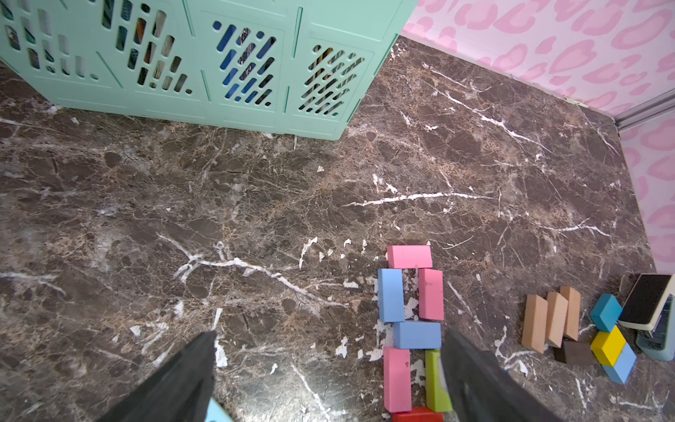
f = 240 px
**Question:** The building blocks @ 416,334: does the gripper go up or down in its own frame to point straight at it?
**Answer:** down

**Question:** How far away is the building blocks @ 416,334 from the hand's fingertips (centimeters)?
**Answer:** 24.3 cm

